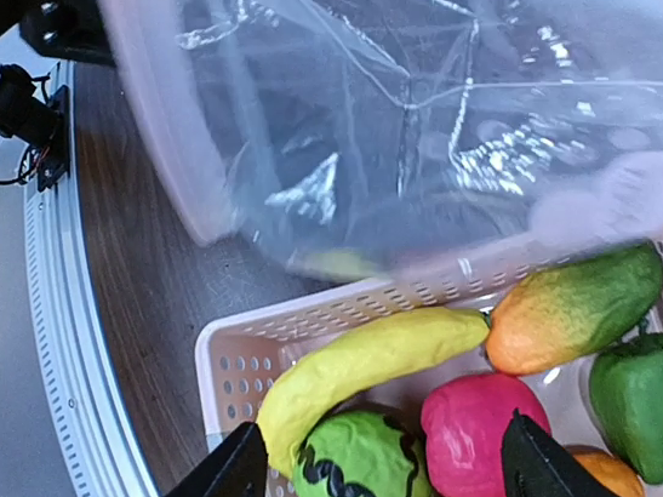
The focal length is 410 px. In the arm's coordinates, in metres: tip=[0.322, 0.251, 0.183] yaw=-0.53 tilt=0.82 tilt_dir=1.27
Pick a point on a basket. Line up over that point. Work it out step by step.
Basket: pixel (245, 350)
Where the gripper would land: (436, 407)
Gap right in the picture: about -0.120 m
Gap up in the picture: about 0.032 m
Picture right, in the arm's axes = (cos(yaw), sin(yaw)) = (cos(-0.53), sin(-0.53)) = (0.863, -0.506)
Picture up, in the arm's axes = (-sin(yaw), cos(yaw)) = (0.506, 0.863)
Move = gap right * picture right + gap up * picture up = -0.120 * (0.863, -0.506) + 0.032 * (0.506, 0.863) = (-0.087, 0.088) m
New position = tip + move = (0.322, 0.251) + (-0.087, 0.088) = (0.235, 0.339) m
Distance to move = sqrt((-0.087)^2 + 0.088^2) = 0.124 m
Lined up before moving (within 0.02 m)? 0.124 >= 0.02, so no
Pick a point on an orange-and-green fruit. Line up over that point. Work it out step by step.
Orange-and-green fruit: pixel (571, 309)
Where the gripper would land: (436, 407)
Gap right in the picture: about 0.074 m
Gap up in the picture: about 0.046 m
Picture right, in the arm's axes = (cos(yaw), sin(yaw)) = (cos(-0.53), sin(-0.53)) = (0.863, -0.506)
Picture up, in the arm's axes = (-sin(yaw), cos(yaw)) = (0.506, 0.863)
Move = gap right * picture right + gap up * picture up = 0.074 * (0.863, -0.506) + 0.046 * (0.506, 0.863) = (0.087, 0.002) m
New position = tip + move = (0.322, 0.251) + (0.087, 0.002) = (0.409, 0.253) m
Distance to move = sqrt(0.087^2 + 0.002^2) = 0.087 m
Lined up before moving (within 0.02 m)? 0.087 >= 0.02, so no
